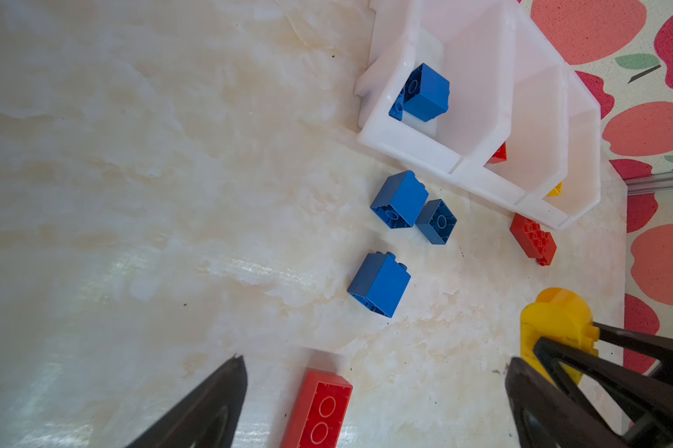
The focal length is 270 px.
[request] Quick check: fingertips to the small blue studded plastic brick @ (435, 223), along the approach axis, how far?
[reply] 17.9 centimeters from the fingertips.
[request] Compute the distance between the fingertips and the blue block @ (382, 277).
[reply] 12.2 centimeters.
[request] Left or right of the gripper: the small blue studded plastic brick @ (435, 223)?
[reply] I'm going with right.
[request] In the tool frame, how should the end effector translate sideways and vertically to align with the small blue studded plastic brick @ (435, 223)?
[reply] Go 6.0 centimeters to the right and 3.9 centimeters down.
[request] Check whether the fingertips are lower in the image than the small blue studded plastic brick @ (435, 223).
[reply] Yes.
